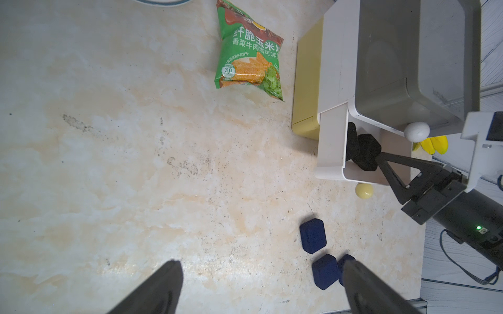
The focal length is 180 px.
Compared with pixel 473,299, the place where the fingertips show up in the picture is higher.
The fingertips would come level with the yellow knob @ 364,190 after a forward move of 20 cm.
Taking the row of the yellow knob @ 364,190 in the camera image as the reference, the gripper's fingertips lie below it.
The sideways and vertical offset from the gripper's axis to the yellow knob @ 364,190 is 19 cm right and 9 cm down.
